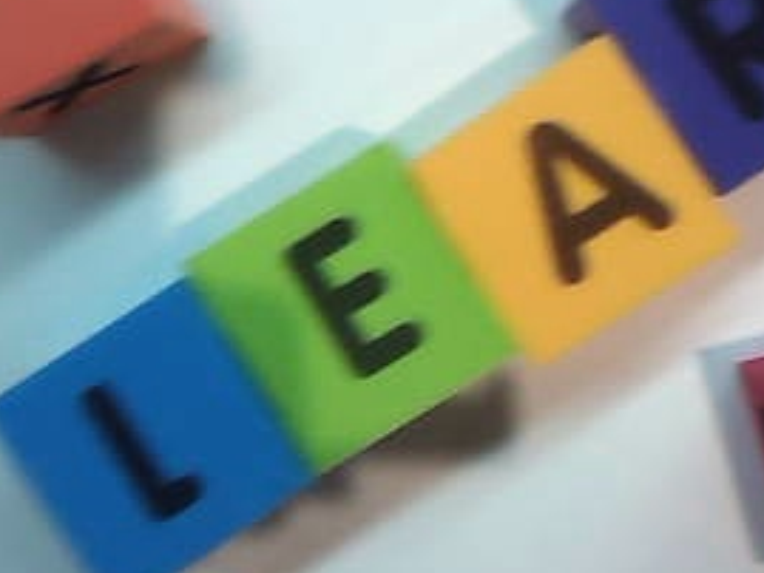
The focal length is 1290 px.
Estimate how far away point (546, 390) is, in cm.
30.8
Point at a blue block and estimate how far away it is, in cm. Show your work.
Position in the image: (146, 441)
Opposite edges: (84, 344), (215, 546)
Apparent span = √((215 − 84)² + (546 − 344)²) = 241 px
Actual span ≈ 4.9 cm
Depth = focal length × actual span / apparent span = 1290 × 4.9 / 241 = 26.2 cm
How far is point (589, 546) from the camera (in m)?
0.31
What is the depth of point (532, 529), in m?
0.31
